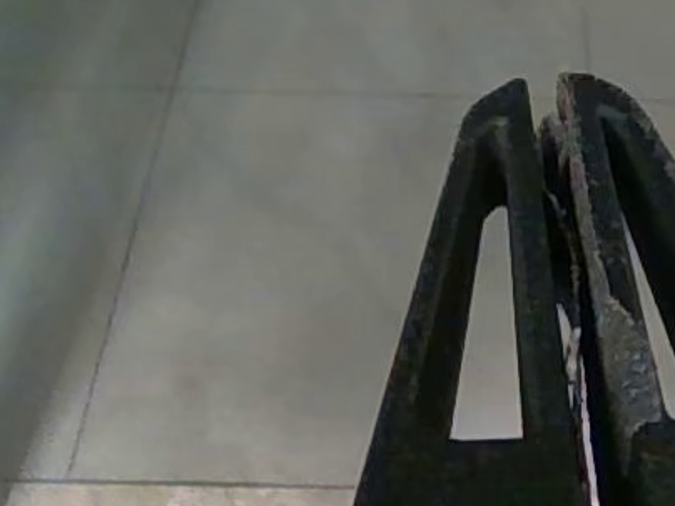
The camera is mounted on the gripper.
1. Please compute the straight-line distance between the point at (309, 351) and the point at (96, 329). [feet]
0.8 feet.
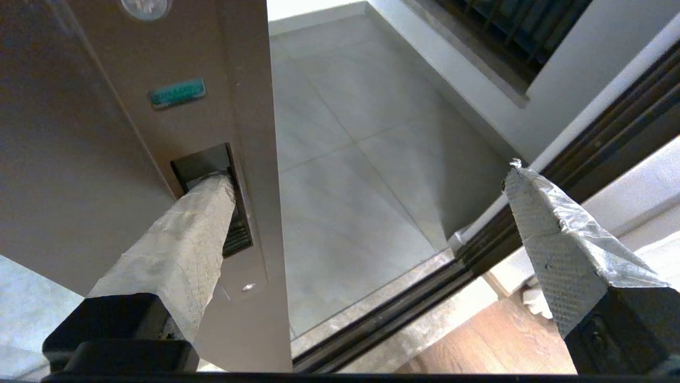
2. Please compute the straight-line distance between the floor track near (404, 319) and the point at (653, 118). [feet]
2.8 feet.
